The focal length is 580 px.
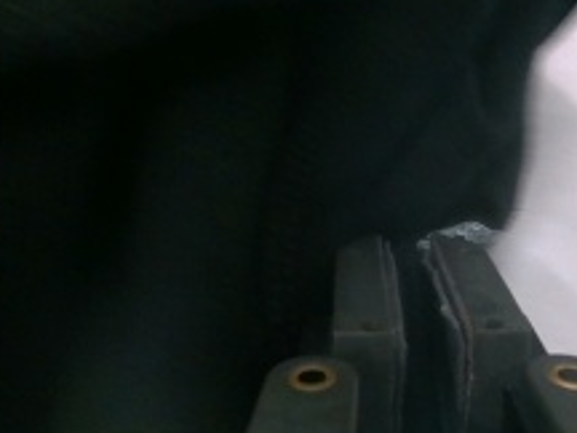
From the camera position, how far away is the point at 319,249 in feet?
0.303

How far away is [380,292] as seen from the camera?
0.084 metres

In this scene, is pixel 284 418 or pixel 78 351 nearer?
pixel 284 418

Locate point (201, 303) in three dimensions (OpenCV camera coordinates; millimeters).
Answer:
(-13, 13, 87)

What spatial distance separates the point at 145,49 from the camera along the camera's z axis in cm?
7.9

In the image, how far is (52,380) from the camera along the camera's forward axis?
0.091 metres

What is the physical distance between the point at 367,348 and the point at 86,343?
0.042 meters

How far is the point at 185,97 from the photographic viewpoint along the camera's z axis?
0.083m

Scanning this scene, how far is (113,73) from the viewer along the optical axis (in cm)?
8.0

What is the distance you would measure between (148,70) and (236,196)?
2.0 centimetres

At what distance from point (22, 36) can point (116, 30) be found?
10 mm

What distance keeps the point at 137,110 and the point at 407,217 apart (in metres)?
0.051

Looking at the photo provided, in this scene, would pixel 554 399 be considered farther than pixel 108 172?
No

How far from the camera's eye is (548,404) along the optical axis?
2.42 inches

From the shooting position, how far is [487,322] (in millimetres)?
76

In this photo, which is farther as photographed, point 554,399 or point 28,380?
point 28,380

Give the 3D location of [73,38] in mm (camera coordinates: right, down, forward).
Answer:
(-25, -21, 73)

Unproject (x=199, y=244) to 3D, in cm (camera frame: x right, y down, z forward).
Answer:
(-1.3, 0.4, 8.6)

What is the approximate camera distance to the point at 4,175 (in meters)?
0.080

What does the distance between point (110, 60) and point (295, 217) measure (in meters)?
0.033
